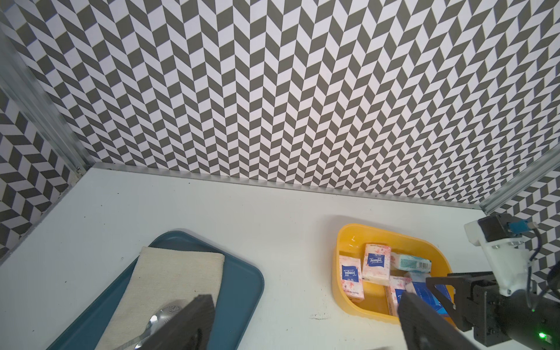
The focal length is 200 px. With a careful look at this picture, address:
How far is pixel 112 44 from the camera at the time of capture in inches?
12.27

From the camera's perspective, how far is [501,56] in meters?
0.356

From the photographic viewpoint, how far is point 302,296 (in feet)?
1.229

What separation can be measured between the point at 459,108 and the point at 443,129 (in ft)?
0.162

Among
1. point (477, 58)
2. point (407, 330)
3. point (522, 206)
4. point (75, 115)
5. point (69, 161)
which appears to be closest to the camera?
point (407, 330)

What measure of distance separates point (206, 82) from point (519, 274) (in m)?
0.524

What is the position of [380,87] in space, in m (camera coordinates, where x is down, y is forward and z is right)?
(-0.177, 0.383, 0.173)

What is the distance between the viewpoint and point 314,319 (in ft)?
1.162

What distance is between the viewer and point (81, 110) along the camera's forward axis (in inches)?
15.23

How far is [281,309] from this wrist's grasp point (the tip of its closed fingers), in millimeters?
305

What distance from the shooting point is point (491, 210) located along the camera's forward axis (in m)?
0.667

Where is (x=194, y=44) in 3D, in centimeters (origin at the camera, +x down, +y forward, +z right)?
(-21.1, 31.5, -15.9)

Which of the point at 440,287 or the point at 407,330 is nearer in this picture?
the point at 407,330

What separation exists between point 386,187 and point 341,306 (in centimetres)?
35.9

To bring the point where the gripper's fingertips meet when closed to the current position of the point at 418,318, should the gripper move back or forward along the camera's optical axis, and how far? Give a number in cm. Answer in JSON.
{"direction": "back", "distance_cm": 2.5}

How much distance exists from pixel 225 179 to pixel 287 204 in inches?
6.93

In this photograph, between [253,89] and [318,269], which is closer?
[253,89]

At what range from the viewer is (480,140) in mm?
491

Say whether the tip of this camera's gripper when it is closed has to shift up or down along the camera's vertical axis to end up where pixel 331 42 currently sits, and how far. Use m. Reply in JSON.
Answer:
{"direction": "up", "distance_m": 0.271}

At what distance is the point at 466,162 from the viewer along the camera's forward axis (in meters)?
0.540

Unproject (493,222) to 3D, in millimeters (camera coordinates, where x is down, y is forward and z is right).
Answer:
(47, 247, 255)

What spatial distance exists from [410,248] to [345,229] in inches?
6.38

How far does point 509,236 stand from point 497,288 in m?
0.061

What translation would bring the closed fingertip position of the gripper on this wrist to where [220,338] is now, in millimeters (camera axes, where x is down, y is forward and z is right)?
(180, 213, -116)

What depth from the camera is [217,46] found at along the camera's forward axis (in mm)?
318

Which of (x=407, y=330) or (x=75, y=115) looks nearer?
(x=407, y=330)

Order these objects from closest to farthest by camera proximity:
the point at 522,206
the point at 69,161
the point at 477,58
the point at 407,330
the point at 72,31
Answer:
the point at 407,330 < the point at 72,31 < the point at 477,58 < the point at 69,161 < the point at 522,206
